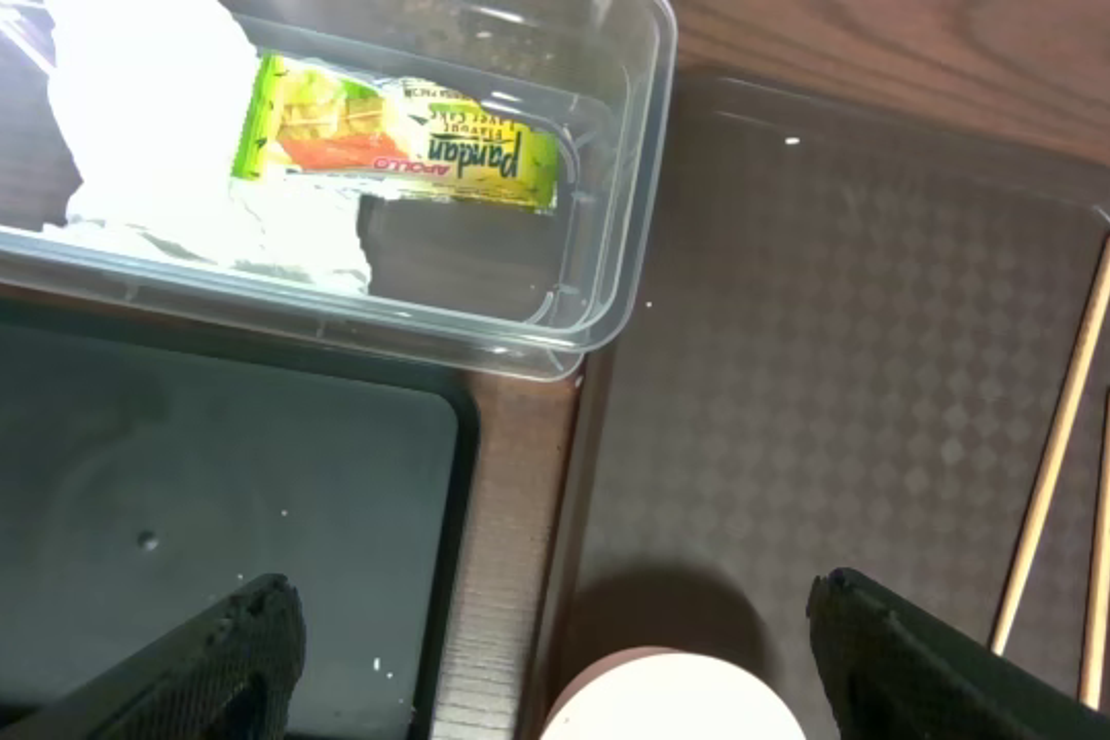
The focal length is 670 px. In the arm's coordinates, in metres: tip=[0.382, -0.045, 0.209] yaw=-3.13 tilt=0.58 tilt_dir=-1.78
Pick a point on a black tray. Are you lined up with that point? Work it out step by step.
Black tray: at (138, 461)
Spot straight below the gripper: (482, 497)
Gap right in the picture ≈ -0.151 m
Gap up in the picture ≈ 0.016 m
Picture right, in the arm's axes = (cos(yaw), sin(yaw)) = (cos(-3.13), sin(-3.13)) = (-1.000, -0.012)
Picture up, in the arm's axes = (-sin(yaw), cos(yaw)) = (0.012, -1.000)
Move = gap right · picture right + gap up · picture up = -0.151 · (-1.000, -0.012) + 0.016 · (0.012, -1.000) = (0.151, -0.014) m
Goal = tip + move = (0.382, -0.045) + (0.151, -0.014) = (0.533, -0.059) m
Length of the move = √(0.151² + (-0.014)²) = 0.152 m
Lined up (within 0.02 m)? 0.152 ≥ 0.02, so no
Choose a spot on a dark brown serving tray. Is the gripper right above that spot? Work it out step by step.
Dark brown serving tray: at (827, 377)
Spot straight below the gripper: (482, 497)
Gap right in the picture ≈ 0.171 m
Gap up in the picture ≈ 0.059 m
Picture right, in the arm's axes = (cos(yaw), sin(yaw)) = (cos(-3.13), sin(-3.13)) = (-1.000, -0.012)
Picture up, in the arm's axes = (-sin(yaw), cos(yaw)) = (0.012, -1.000)
Move = gap right · picture right + gap up · picture up = 0.171 · (-1.000, -0.012) + 0.059 · (0.012, -1.000) = (-0.170, -0.061) m
Goal = tip + move = (0.382, -0.045) + (-0.170, -0.061) = (0.212, -0.106) m
Length of the move = √((-0.170)² + (-0.061)²) = 0.181 m
Lined up (within 0.02 m)? 0.181 ≥ 0.02, so no
